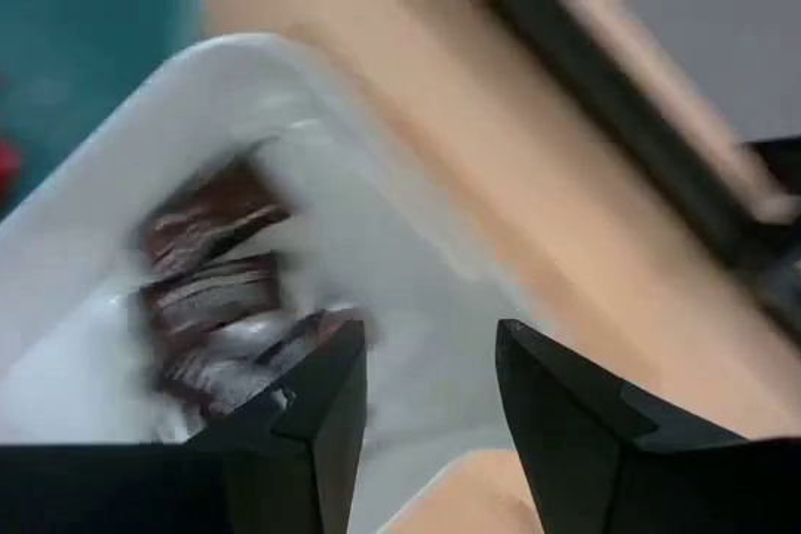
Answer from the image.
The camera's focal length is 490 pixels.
Question: on the wrist cam picture how far up or down is the dark candy bar @ (x=217, y=214) from where the fingers aim
Answer: 11mm up

Question: How far apart sideways are the gripper tips and the dark candy bar @ (x=217, y=214), and in what direction?
Answer: 76mm left

Question: Could you work out how far sideways the hand must move to line up with the white basket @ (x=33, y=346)?
Answer: 151mm left

